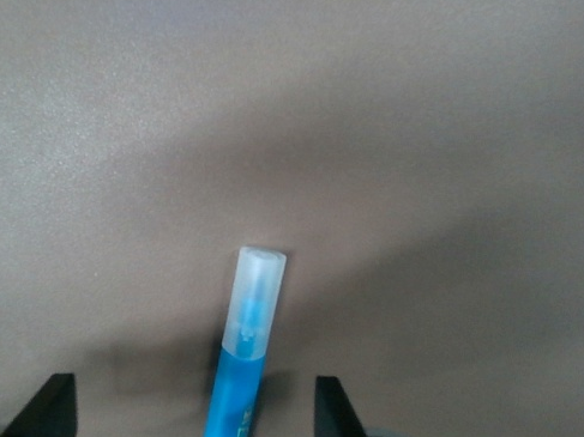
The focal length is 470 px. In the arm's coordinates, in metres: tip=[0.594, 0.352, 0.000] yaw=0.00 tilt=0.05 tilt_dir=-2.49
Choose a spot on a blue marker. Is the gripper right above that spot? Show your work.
Blue marker: pixel (244, 389)
Where the gripper would land: (201, 384)
Error right in the picture ≈ 0.016 m
Error up in the picture ≈ 0.004 m
Picture right, in the arm's axes = (cos(yaw), sin(yaw)) = (cos(0.00), sin(0.00)) = (1.000, 0.000)
Picture up, in the arm's axes = (-sin(yaw), cos(yaw)) = (0.000, 1.000)
Move = error right × picture right + error up × picture up = 0.016 × (1.000, 0.000) + 0.004 × (0.000, 1.000) = (0.016, 0.004) m
Target = tip + move = (0.594, 0.352) + (0.016, 0.004) = (0.610, 0.356) m
Distance to move = √(0.016² + 0.004²) = 0.016 m
Lined up (within 0.02 m)? 0.016 < 0.02, so yes
